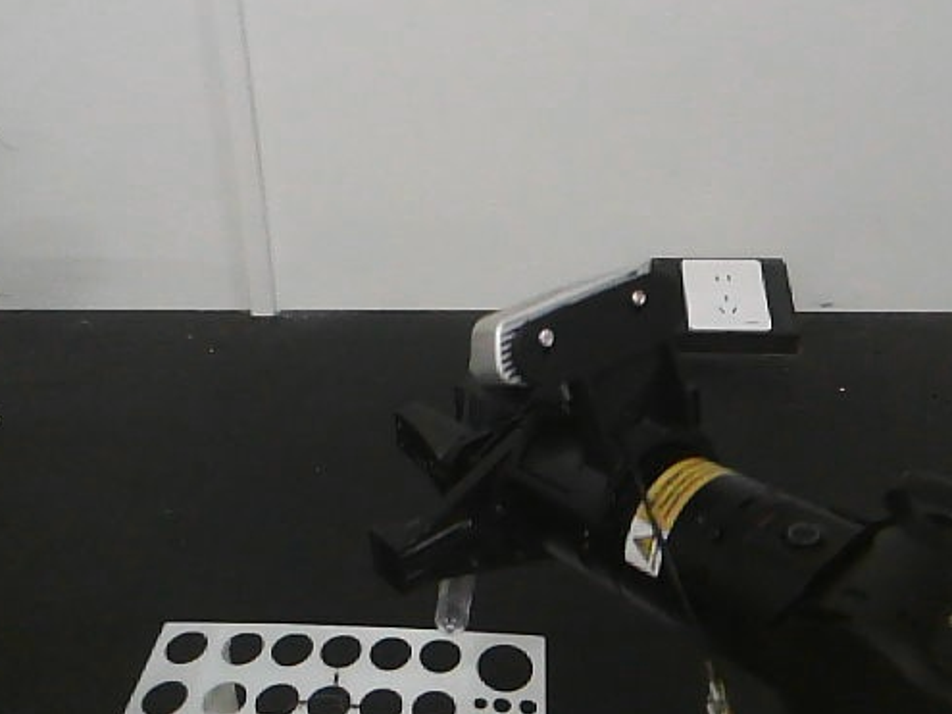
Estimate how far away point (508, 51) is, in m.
0.954
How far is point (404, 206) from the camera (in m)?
1.033
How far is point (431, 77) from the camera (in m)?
0.970
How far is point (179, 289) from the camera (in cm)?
107.8
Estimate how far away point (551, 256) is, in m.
1.052
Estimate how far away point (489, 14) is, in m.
0.938
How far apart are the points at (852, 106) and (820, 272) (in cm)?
18.8
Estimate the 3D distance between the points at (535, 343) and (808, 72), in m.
0.747
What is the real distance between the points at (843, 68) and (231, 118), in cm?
62.7
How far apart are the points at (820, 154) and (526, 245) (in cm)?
32.7
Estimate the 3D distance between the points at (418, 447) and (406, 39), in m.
0.611
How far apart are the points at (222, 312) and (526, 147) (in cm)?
39.4
